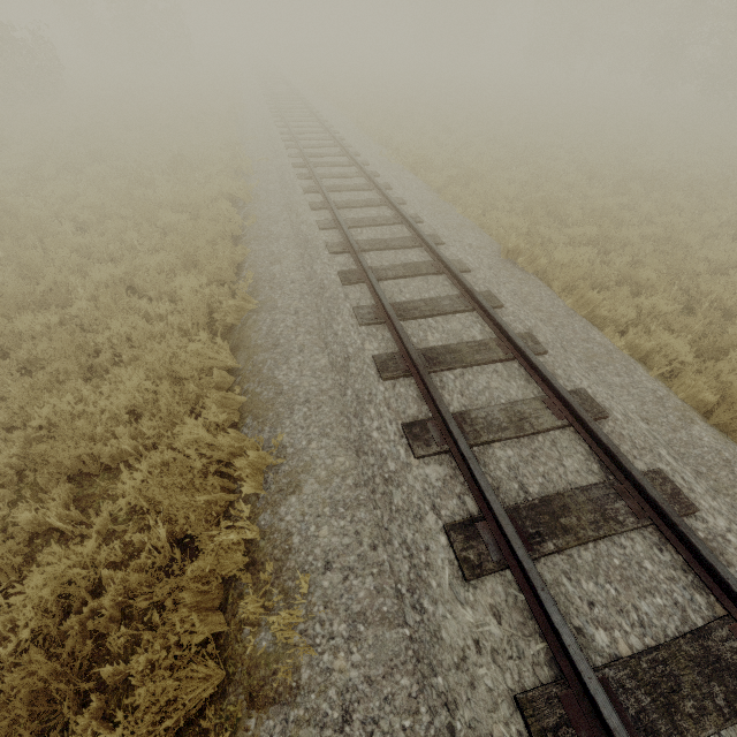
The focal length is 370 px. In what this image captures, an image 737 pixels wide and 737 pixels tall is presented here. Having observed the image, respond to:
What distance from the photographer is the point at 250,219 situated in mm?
9125

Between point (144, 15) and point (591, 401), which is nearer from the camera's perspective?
point (591, 401)

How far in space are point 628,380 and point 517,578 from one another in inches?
142

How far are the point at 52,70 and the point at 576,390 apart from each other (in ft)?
97.0

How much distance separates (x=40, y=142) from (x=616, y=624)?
63.9ft

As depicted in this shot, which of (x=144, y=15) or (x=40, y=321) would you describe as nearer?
(x=40, y=321)

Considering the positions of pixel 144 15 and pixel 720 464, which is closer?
pixel 720 464

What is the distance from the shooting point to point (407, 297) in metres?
6.32

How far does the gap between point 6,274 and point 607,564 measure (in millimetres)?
10576

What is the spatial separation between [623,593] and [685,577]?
0.62 m

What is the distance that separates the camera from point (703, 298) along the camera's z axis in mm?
7051

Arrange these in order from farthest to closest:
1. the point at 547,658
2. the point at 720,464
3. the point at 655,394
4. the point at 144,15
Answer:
the point at 144,15 > the point at 655,394 > the point at 720,464 > the point at 547,658

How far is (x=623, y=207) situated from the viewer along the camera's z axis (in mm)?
11703

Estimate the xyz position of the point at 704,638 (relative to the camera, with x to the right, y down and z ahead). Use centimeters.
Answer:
(256, 206, 281)

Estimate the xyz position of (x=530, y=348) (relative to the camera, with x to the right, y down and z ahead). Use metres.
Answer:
(2.34, -0.29, 5.33)

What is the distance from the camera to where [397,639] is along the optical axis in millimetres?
2908

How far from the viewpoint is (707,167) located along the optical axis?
14.3 m

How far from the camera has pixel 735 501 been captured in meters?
3.89

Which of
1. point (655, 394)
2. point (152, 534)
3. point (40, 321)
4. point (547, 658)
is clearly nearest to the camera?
point (547, 658)

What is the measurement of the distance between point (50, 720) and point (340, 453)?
10.2ft

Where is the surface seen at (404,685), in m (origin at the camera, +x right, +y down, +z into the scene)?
(0.27, 2.33, 2.71)

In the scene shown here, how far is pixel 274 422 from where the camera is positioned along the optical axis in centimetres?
451
